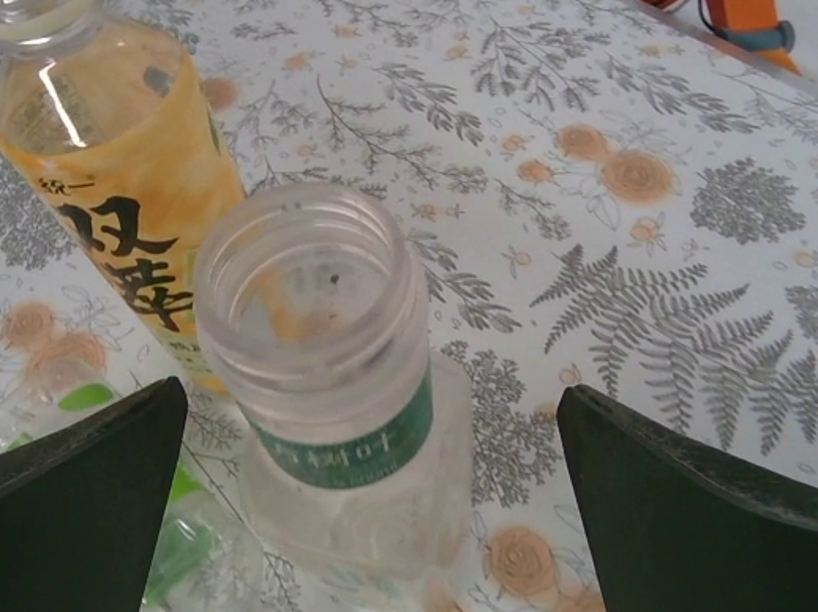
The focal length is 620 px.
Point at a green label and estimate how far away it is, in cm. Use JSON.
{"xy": [362, 461], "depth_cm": 12.3}
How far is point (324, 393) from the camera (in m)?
0.099
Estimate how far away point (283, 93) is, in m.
0.438
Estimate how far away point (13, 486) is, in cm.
8.4
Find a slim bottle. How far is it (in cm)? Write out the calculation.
Location: (98, 111)
Edge pixels: (45, 198), (196, 75)
Size in pixels = √((196 − 45)² + (198 − 75)²) = 195 px
Real size ≈ 5.8 cm
Depth = focal length × real size ÷ size in pixels = 620 × 5.8 ÷ 195 = 18.4 cm
